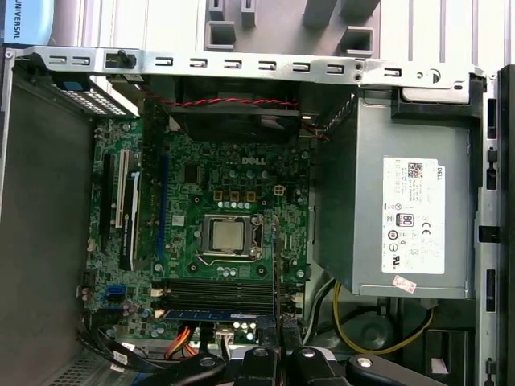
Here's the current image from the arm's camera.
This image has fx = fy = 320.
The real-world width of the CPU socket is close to 6.6 centimetres.
